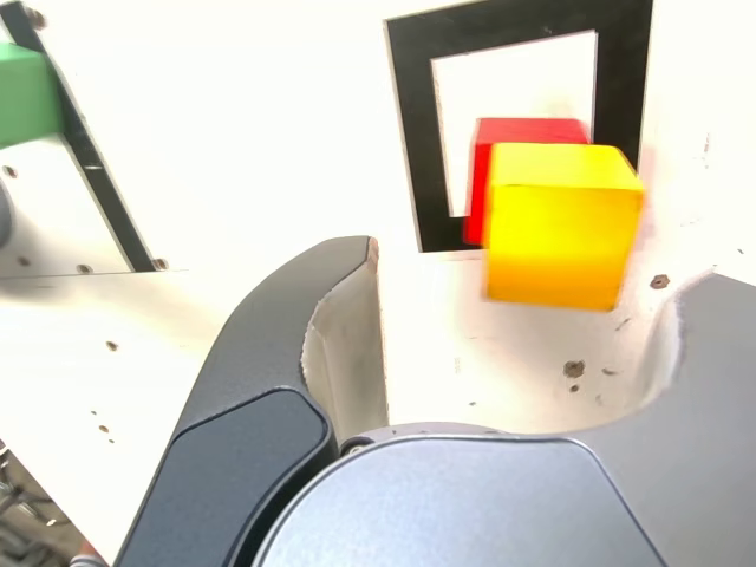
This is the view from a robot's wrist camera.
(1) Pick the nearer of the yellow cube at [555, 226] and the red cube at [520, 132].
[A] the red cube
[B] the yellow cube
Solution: B
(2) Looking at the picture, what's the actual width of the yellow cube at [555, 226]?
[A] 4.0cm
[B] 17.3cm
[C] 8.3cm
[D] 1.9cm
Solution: A
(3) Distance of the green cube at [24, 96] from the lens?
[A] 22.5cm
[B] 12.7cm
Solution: A
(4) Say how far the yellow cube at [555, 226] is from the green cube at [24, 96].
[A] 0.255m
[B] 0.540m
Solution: A
